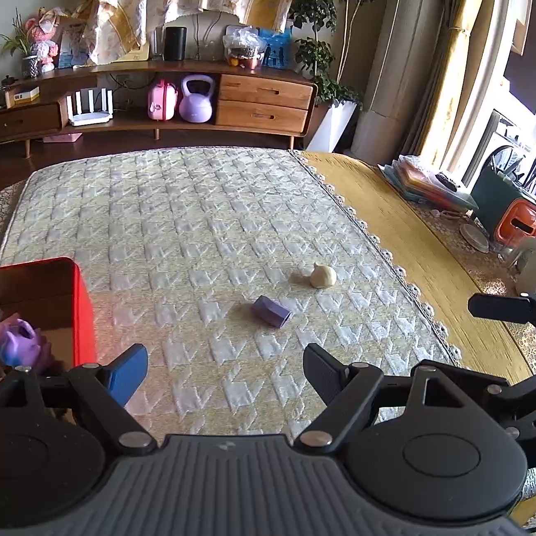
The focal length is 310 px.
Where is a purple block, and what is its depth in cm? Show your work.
Pixel: (271, 311)
Endpoints: (255, 301), (286, 321)
Apparent span = √((286 - 255)² + (321 - 301)²) = 37 px
True span ≈ 3.7 cm
Distance from the camera = focal length × true span / apparent span = 310 × 3.7 / 37 = 31.0 cm
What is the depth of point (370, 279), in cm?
36.7
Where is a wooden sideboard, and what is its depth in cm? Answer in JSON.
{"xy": [147, 111], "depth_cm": 144.0}
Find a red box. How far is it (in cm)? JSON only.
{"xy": [83, 305], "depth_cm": 24.2}
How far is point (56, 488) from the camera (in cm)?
4.1
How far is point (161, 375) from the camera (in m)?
0.25
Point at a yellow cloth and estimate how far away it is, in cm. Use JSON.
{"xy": [447, 89], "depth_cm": 108.3}
